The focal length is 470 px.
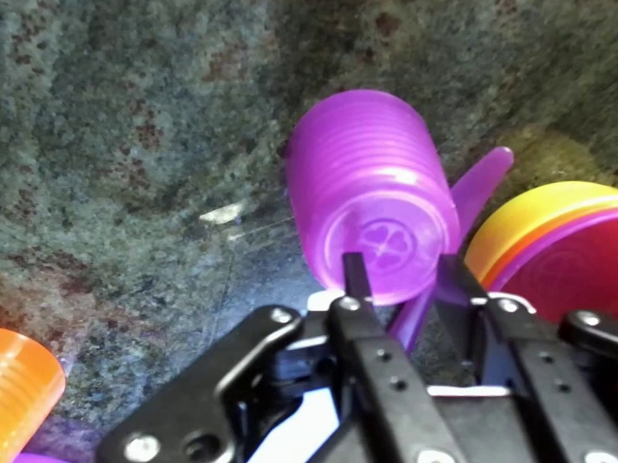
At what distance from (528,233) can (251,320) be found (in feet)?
0.47

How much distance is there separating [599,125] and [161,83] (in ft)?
0.70

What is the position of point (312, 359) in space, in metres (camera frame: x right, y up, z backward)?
(0.001, -0.032, -0.119)

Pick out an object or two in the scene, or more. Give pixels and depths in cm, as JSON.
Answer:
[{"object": "upturned purple cup", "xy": [365, 145], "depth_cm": 17.3}, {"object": "counter", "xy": [145, 193], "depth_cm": 24.9}, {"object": "stacked bowls", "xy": [601, 264], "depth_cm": 25.5}, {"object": "purple knife", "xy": [477, 186], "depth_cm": 24.9}]

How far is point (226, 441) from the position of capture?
83mm

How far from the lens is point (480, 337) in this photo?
0.429 feet

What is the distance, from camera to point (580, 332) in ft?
0.38

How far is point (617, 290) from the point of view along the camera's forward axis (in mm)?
263

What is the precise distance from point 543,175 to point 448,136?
0.06m

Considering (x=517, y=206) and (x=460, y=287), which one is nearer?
(x=460, y=287)

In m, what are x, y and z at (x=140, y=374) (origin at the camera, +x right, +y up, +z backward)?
(-0.111, -0.094, -0.312)

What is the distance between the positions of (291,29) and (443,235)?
117mm

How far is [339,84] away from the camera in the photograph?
22.3 cm

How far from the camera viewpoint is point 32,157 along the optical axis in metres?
0.24

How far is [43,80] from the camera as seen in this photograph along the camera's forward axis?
0.22m

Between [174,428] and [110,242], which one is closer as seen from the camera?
[174,428]

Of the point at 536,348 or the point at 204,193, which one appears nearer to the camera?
the point at 536,348

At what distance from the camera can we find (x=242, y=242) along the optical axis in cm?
26.4
